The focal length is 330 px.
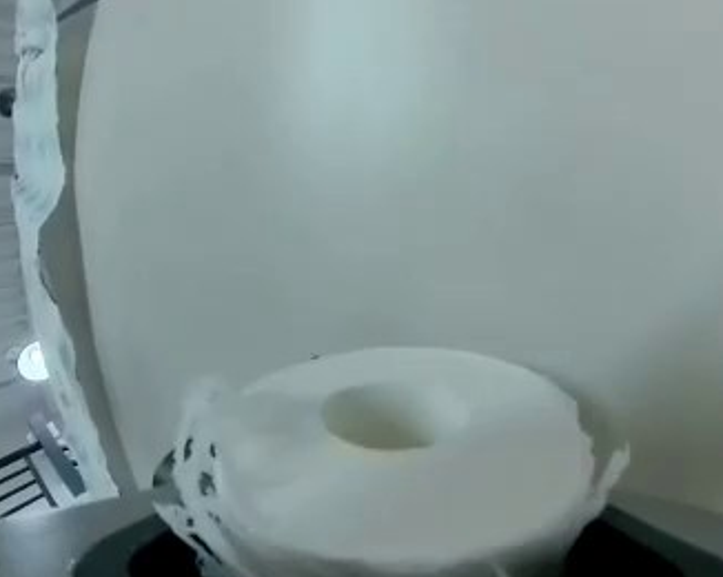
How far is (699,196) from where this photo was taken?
0.251 feet

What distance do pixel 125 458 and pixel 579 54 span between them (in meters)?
0.69

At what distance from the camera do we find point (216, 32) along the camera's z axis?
0.529 ft

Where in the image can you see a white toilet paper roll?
(387, 453)

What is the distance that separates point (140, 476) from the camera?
0.45 metres

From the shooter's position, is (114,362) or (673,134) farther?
(114,362)

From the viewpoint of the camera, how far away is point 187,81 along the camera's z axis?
18.1 centimetres

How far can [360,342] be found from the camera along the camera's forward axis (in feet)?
0.53

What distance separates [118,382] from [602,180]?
490mm

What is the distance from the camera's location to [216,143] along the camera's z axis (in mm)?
178

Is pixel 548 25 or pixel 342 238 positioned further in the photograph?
pixel 342 238

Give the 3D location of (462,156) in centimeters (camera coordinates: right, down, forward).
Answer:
(3.6, -4.9, 11.7)

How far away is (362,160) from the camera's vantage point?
13.8 cm

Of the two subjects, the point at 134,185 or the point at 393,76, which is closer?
the point at 393,76

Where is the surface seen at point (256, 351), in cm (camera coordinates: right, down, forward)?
(-6.6, 3.8, 20.2)

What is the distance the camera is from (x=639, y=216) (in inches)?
3.52

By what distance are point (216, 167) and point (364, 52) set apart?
0.344 ft

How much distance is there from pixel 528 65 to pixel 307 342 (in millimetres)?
160
